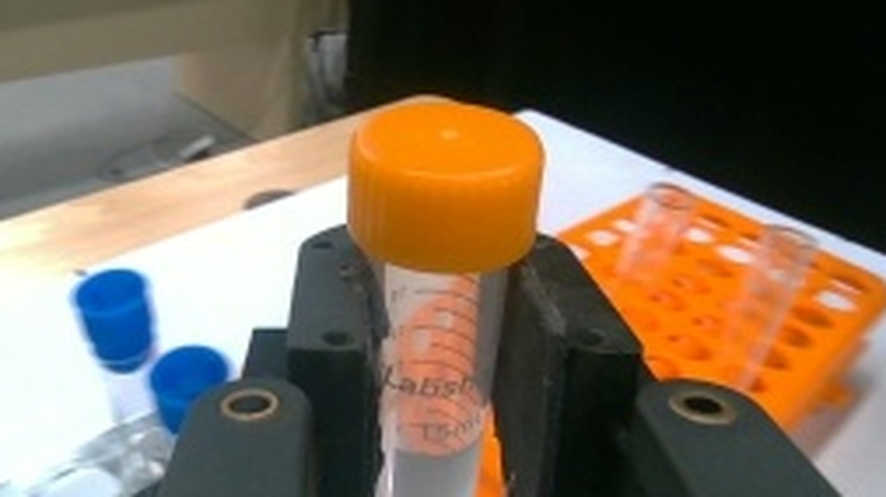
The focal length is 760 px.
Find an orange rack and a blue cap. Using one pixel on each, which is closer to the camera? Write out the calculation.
Orange rack: pixel (674, 306), depth ≈ 32.3 cm
Blue cap: pixel (110, 295), depth ≈ 16.5 cm
Compare the depths: 16.5 < 32.3
Answer: blue cap
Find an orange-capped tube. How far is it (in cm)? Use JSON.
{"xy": [446, 155], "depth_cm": 8.0}
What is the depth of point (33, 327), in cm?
34.4
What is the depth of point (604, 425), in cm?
7.7
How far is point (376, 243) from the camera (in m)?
0.083
